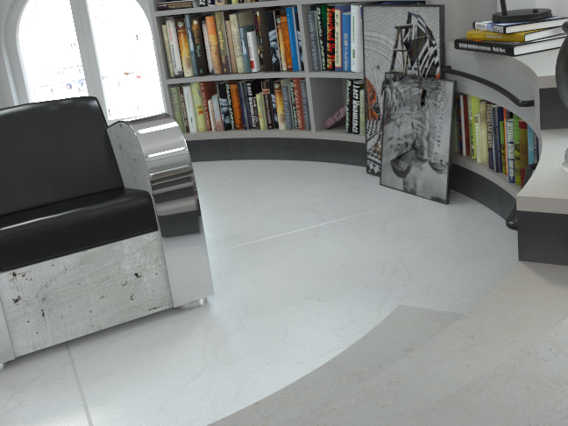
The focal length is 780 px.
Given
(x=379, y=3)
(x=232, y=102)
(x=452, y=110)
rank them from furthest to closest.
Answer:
(x=232, y=102) → (x=379, y=3) → (x=452, y=110)

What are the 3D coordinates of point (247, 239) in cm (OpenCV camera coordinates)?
(-15, 11, 333)

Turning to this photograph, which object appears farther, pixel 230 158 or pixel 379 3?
pixel 230 158

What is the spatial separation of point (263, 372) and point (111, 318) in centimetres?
62

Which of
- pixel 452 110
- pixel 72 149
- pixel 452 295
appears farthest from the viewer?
pixel 452 110

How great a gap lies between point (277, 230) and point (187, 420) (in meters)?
1.40

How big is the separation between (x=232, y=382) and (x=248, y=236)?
3.91ft

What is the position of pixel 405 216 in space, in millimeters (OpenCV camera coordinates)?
(529, 13, 3363)

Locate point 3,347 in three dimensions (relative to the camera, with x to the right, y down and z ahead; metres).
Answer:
(-0.86, 0.41, 2.46)

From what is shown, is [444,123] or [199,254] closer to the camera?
[199,254]

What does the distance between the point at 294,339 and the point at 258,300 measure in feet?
1.13

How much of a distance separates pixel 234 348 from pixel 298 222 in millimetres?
1116

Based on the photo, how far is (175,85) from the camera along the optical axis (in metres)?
4.72

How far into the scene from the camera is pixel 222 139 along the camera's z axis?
182 inches

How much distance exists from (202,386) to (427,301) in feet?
2.62

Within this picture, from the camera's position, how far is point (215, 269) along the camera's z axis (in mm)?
3063

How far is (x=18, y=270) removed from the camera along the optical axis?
7.99ft

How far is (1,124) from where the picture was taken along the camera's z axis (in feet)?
9.34

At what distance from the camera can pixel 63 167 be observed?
113 inches

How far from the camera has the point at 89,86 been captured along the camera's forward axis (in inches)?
198

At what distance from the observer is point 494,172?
10.6ft

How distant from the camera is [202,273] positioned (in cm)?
271

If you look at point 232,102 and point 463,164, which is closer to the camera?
point 463,164
